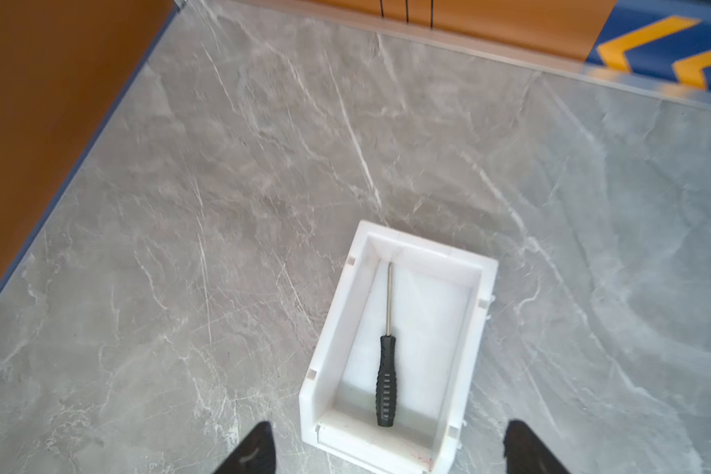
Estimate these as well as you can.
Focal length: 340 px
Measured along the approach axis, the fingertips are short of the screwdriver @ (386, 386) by 17cm.
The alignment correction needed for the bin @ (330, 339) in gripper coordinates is 5cm left and 10cm down.
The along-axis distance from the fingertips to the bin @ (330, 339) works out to 16cm.
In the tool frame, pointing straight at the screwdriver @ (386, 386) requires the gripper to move down.
